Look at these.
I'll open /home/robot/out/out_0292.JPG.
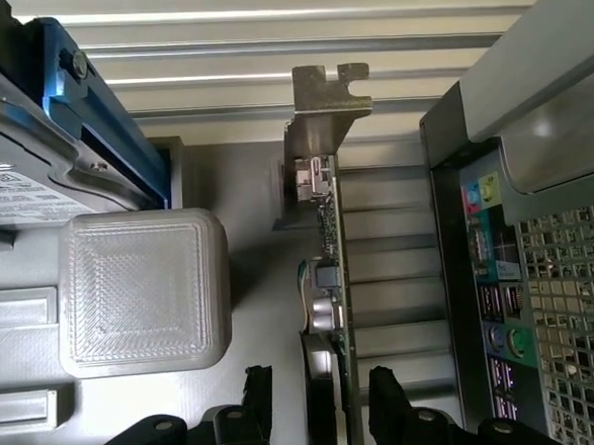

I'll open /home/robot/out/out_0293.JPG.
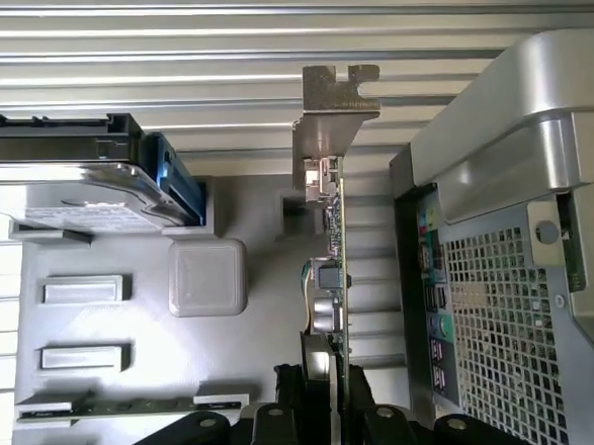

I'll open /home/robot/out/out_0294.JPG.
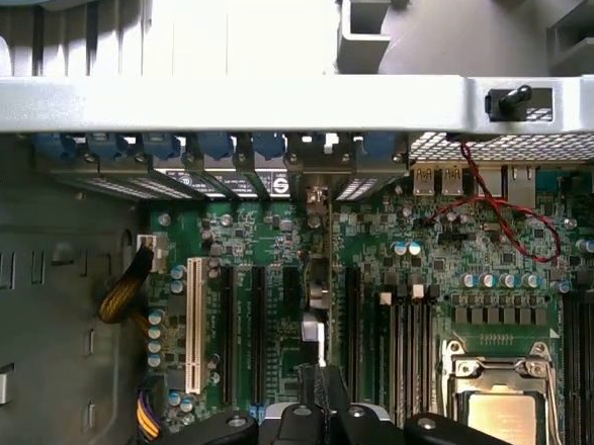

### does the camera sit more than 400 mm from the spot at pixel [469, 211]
No

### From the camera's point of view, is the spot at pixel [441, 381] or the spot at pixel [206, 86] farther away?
The spot at pixel [441, 381]

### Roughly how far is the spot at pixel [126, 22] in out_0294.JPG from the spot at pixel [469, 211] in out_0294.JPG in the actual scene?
Approximately 277 mm

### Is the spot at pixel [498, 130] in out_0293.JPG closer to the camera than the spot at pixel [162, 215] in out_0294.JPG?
Yes

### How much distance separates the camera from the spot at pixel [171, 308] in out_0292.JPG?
Approximately 66 mm

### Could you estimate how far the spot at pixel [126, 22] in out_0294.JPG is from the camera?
Approximately 290 mm

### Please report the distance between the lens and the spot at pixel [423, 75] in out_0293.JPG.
Approximately 324 mm

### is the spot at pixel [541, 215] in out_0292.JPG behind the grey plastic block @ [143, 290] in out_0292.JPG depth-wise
Yes

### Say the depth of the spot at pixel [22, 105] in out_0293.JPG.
Approximately 301 mm

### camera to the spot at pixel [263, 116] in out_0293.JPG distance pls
Approximately 311 mm

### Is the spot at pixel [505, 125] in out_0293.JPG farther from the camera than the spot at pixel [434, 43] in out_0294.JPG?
No

